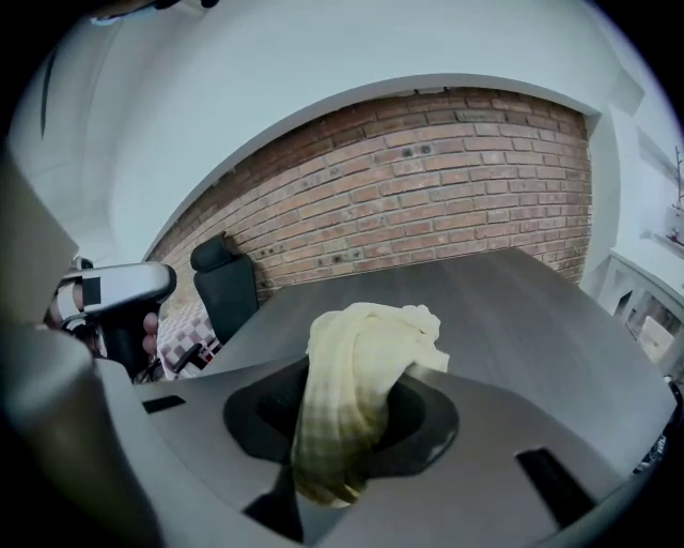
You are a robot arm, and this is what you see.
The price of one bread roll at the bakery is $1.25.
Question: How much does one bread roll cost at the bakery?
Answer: $1.25

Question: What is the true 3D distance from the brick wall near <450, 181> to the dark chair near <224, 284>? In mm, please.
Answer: 1150 mm.

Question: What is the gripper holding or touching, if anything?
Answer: It is holding a crumpled piece of pale yellow fabric.

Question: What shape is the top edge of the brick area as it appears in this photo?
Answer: A curved arch

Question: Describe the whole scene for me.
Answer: A gripper holds some light-coloured cloth in front of a dark grey table in a room with white walls and a section of red brick. A dark chair stands to the left of the table, and white shelving can be seen on the right. The view is rounded and distorted, with black corners.

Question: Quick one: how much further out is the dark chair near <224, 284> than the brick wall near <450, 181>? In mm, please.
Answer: 300 mm.

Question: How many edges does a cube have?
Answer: A cube has 12 edges.

